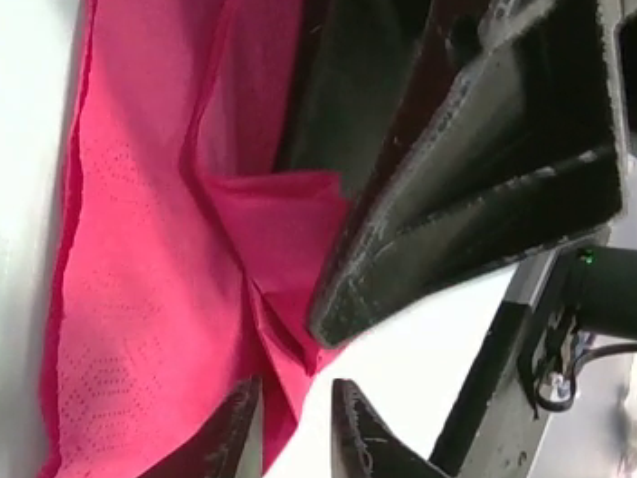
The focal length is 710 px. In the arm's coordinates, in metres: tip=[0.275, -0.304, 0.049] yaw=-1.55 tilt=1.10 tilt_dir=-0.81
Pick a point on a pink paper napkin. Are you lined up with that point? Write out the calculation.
Pink paper napkin: at (192, 252)
Going straight down, the gripper lands at: (152, 362)
Offset right in the image ≈ 0.016 m
Offset up in the image ≈ 0.025 m
Image right, in the arm's axes = (cos(yaw), sin(yaw)) = (cos(-1.55), sin(-1.55)) = (0.021, -1.000)
Image up, in the arm's axes = (-sin(yaw), cos(yaw)) = (1.000, 0.021)
Move = offset right × image right + offset up × image up = 0.016 × (0.021, -1.000) + 0.025 × (1.000, 0.021) = (0.025, -0.015) m
Target = tip + move = (0.275, -0.304) + (0.025, -0.015) = (0.300, -0.319) m
Distance to move = √(0.025² + (-0.015)²) = 0.029 m
Lined up (within 0.02 m)? 0.029 ≥ 0.02, so no
